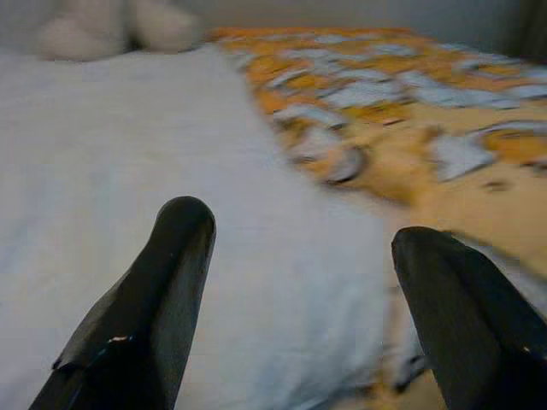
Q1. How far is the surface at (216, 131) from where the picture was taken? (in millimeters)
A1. 612 mm.

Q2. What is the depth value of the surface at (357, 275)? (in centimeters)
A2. 34.5 cm.

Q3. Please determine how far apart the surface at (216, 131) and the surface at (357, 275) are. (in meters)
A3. 0.382 m.

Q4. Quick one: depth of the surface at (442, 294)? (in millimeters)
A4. 78 mm.

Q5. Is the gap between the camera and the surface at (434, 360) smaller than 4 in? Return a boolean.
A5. True

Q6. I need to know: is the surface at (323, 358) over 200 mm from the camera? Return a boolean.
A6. True

